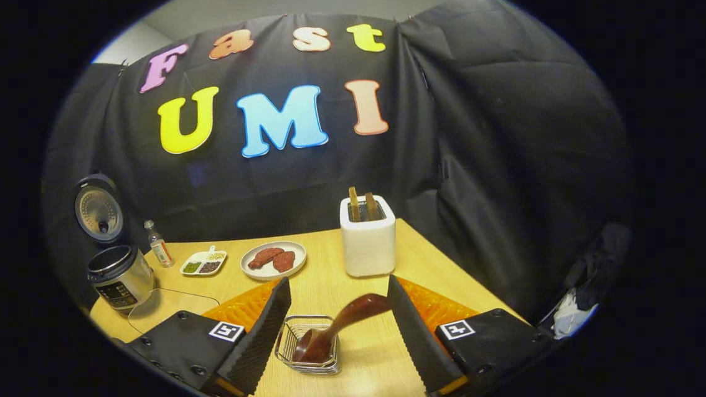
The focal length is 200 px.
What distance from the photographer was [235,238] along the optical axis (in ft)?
2.516

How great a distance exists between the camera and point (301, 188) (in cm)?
82.0

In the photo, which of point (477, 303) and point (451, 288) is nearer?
point (477, 303)

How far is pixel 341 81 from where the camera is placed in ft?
2.555

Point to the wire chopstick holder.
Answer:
(307, 347)

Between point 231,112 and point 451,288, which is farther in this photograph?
point 231,112

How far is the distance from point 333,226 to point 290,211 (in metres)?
0.207

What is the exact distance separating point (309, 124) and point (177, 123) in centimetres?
62.7

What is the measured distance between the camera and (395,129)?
0.894 m

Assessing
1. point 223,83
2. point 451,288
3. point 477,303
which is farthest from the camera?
point 223,83

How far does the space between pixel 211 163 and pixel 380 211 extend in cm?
70.9

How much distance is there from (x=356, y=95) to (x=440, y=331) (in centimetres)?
95.7

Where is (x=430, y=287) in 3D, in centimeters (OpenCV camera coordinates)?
(17.3, 22.0, 37.4)

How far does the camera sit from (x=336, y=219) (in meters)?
0.895

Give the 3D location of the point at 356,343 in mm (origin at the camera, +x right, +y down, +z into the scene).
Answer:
(12, 277, 253)

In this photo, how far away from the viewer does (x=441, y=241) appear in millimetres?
862

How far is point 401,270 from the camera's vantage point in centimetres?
45.8

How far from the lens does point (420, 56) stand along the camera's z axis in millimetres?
764
